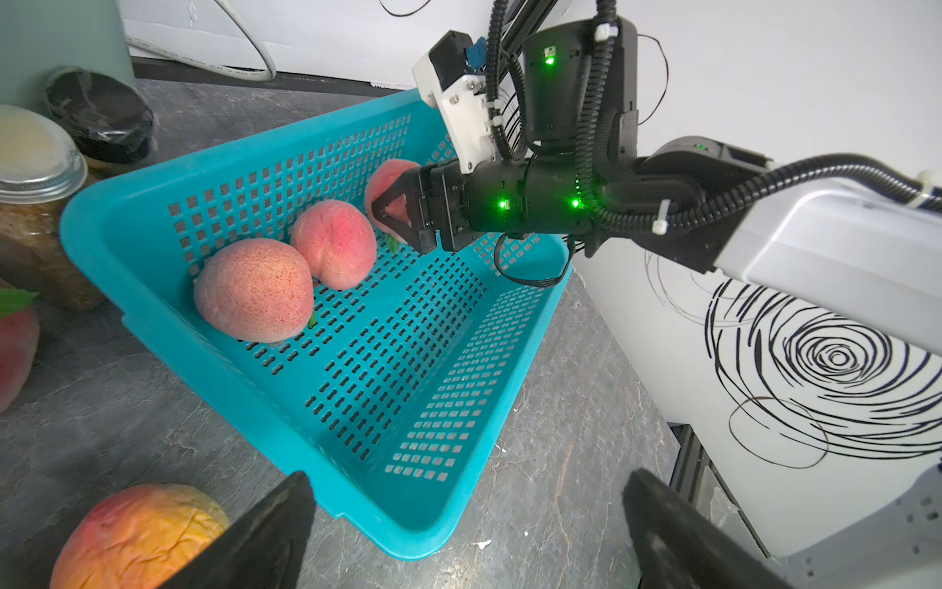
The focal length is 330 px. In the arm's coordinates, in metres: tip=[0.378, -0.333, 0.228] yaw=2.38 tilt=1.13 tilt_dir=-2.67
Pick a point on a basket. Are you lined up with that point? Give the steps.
Basket: pixel (374, 403)
Spot straight below the gripper: (346, 499)
Gap right in the picture ~ 0.042 m
Gap up in the picture ~ 0.076 m
Picture right, in the arm's axes = (cos(yaw), sin(yaw)) = (cos(2.38), sin(2.38)) = (-0.724, 0.690)
Picture up, in the arm's axes = (-sin(yaw), cos(yaw)) = (-0.690, -0.724)
Move = gap right * picture right + gap up * picture up = 0.042 * (-0.724, 0.690) + 0.076 * (-0.690, -0.724) = (-0.083, -0.026) m
New position = tip + move = (0.378, -0.333) + (-0.083, -0.026) = (0.295, -0.359) m
Distance to move = sqrt((-0.083)**2 + (-0.026)**2) = 0.087 m
Lined up (within 0.02 m)? 0.087 >= 0.02, so no
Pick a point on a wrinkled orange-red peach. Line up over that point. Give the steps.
Wrinkled orange-red peach: pixel (152, 526)
Spot straight below the gripper: (346, 499)
Gap right in the picture ~ -0.080 m
Gap up in the picture ~ -0.012 m
Picture right, in the arm's axes = (cos(yaw), sin(yaw)) = (cos(2.38), sin(2.38)) = (-0.724, 0.690)
Picture up, in the arm's axes = (-sin(yaw), cos(yaw)) = (-0.690, -0.724)
Move = gap right * picture right + gap up * picture up = -0.080 * (-0.724, 0.690) + (-0.012) * (-0.690, -0.724) = (0.066, -0.047) m
New position = tip + move = (0.378, -0.333) + (0.066, -0.047) = (0.444, -0.380) m
Distance to move = sqrt(0.066**2 + (-0.047)**2) = 0.081 m
Lined up already (within 0.02 m)? 0.081 >= 0.02, so no
